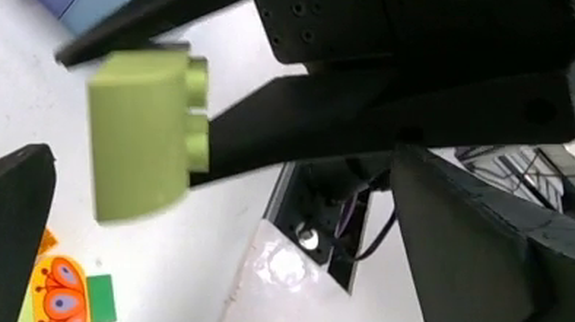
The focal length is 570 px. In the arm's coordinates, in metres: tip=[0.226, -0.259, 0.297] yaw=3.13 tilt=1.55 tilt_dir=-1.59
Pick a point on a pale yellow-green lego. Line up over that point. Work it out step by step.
Pale yellow-green lego: at (151, 143)
Going straight down, the gripper lands at: (205, 165)
Error right in the picture: about -0.026 m
Error up in the picture: about -0.012 m, ignoring height (the point only appears above the landing spot because of the viewpoint)
Picture right, in the arm's axes = (cos(yaw), sin(yaw)) = (cos(3.13), sin(3.13)) = (-1.000, 0.012)
Picture up, in the arm's axes = (-sin(yaw), cos(yaw)) = (-0.012, -1.000)
Move = error right * picture right + error up * picture up = -0.026 * (-1.000, 0.012) + (-0.012) * (-0.012, -1.000) = (0.026, 0.012) m
Goal = tip + move = (0.226, -0.259) + (0.026, 0.012) = (0.252, -0.247) m
Length of the move = sqrt(0.026^2 + 0.012^2) = 0.029 m
Lined up before moving (within 0.02 m)? 0.029 >= 0.02, so no
